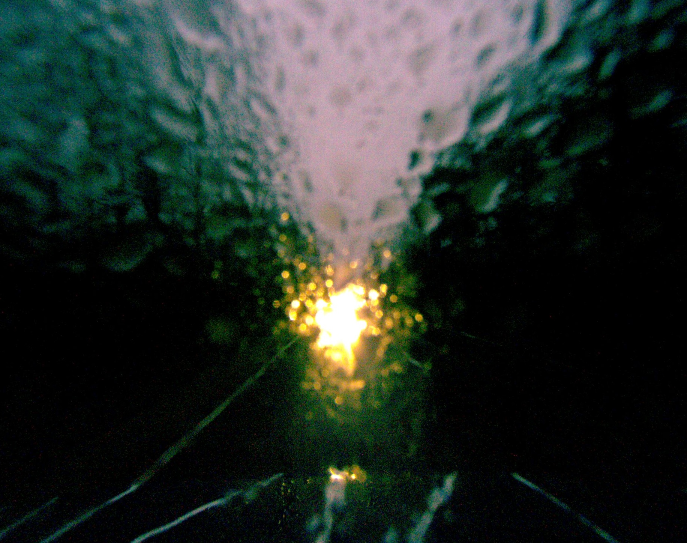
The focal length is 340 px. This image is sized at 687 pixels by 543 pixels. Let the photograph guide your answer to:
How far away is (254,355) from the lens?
10.4m

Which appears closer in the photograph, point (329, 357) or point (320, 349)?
point (329, 357)

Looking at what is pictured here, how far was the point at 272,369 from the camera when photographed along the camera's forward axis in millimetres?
7880

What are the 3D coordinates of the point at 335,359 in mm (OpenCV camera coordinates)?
(-222, 2316, 8859)

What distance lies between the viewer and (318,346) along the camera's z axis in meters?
11.1

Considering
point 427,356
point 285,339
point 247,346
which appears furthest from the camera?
point 285,339

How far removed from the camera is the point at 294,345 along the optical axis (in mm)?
11874

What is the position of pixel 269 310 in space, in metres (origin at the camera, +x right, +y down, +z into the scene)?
(-8.50, 4.46, 39.00)

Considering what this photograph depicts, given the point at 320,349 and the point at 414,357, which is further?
the point at 320,349

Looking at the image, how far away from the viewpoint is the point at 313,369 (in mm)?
7683

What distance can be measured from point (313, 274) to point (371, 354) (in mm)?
68524

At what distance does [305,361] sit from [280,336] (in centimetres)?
735

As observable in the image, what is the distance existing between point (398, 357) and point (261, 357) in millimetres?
3962

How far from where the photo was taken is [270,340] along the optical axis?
14.0m

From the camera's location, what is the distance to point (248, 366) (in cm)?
858

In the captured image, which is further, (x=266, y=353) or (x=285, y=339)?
(x=285, y=339)

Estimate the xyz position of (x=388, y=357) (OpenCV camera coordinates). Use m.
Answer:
(1.19, 2.24, 8.84)

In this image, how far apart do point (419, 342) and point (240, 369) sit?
6.46 metres

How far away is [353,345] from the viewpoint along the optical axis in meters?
11.0

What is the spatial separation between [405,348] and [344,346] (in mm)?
2027

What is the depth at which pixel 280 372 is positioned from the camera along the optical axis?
7.42 meters

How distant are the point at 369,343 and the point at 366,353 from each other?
2173 millimetres

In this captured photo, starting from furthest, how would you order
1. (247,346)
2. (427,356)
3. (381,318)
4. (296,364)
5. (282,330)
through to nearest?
(381,318)
(282,330)
(247,346)
(427,356)
(296,364)
